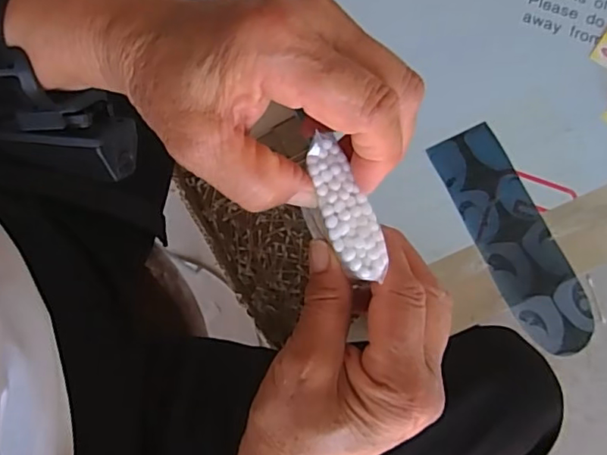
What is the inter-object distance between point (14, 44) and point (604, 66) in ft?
1.52

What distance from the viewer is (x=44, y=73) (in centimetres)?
22.8

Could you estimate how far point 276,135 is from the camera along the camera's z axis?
35.96 inches

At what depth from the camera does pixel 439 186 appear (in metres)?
0.45

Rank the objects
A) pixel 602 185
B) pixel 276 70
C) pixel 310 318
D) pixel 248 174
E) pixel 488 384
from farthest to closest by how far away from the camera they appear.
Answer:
pixel 602 185
pixel 488 384
pixel 310 318
pixel 248 174
pixel 276 70

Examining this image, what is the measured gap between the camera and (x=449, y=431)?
14.72 inches

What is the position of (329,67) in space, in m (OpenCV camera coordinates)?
(0.008, -0.052, 0.174)

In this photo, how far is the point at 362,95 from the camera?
0.580ft

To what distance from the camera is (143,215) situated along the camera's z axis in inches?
16.45

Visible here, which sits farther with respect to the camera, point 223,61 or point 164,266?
point 164,266

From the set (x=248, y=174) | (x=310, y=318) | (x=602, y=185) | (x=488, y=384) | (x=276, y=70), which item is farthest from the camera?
(x=602, y=185)

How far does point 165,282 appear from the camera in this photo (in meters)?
0.47

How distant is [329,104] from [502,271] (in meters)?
0.31

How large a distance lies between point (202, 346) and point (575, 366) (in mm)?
684

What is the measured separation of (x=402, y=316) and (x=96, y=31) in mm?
164

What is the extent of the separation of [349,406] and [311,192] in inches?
3.37

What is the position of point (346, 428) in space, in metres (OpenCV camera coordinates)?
(0.017, 0.078, 0.216)

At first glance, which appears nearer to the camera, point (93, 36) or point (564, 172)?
point (93, 36)

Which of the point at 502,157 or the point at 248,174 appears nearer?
the point at 248,174

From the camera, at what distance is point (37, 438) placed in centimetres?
26.1

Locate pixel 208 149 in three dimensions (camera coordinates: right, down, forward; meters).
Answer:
(-0.034, -0.028, 0.192)

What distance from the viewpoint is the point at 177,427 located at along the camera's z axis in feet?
1.11

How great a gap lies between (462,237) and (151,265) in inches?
10.27
